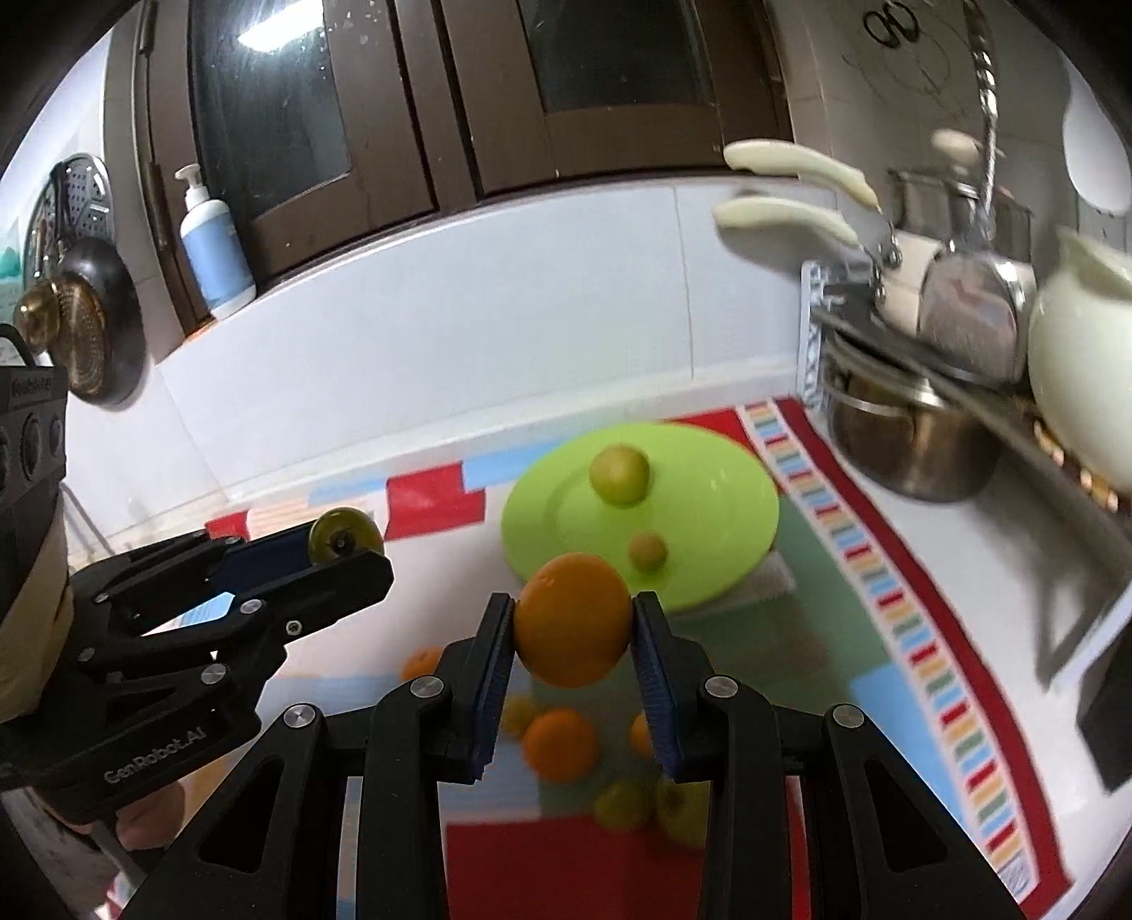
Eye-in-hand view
[request] Which item is bigger in physical size, the big orange at pixel 575,605 or the green round fruit at pixel 619,470?
A) the big orange
B) the green round fruit
[reply] B
[request] For the green apple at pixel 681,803 to reach the green round fruit at pixel 619,470, which vertical direction in the image does it need to move?
A) down
B) up
[reply] B
[request] Relative to the green apple, is the green plate at pixel 713,499 farther from or closer to the camera?
A) closer
B) farther
[reply] B
[request] To be placed on the green apple, does the green plate at pixel 713,499 have to go down or up in the frame?
A) up
B) down
[reply] B
